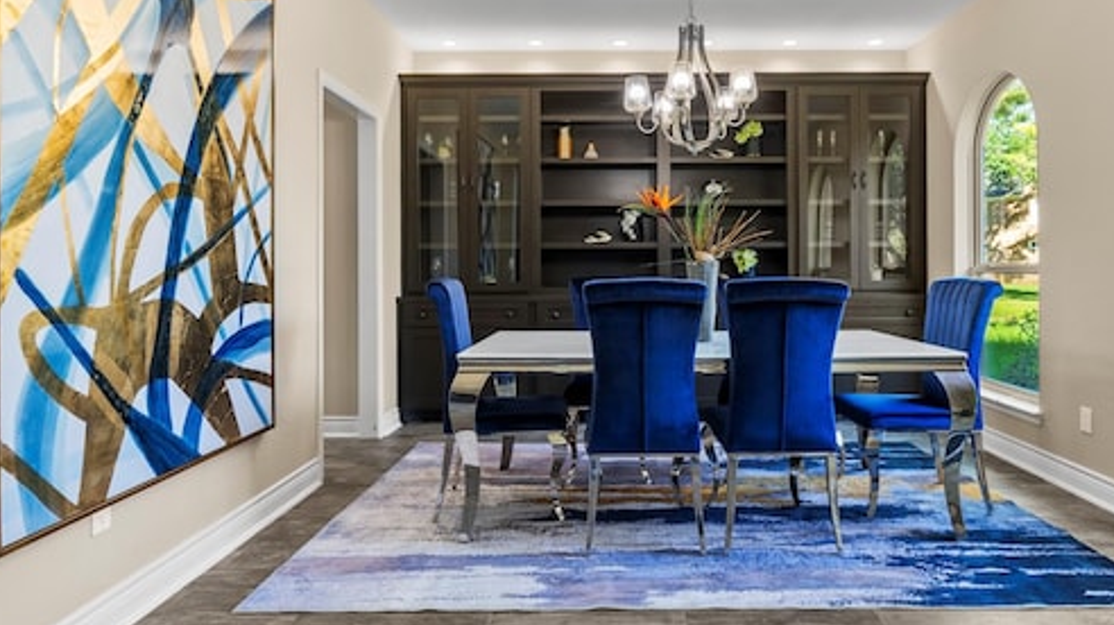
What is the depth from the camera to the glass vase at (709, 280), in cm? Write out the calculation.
Opposite edges: (702, 257), (706, 341)
Actual size across the line of sight ≈ 37.9 cm
Size in pixels = √((706 − 702)² + (341 − 257)²) = 84 px
Focal length ≈ 930 px
Distance = focal length × actual size / size in pixels = 930 × 37.9 / 84 = 419.6 cm
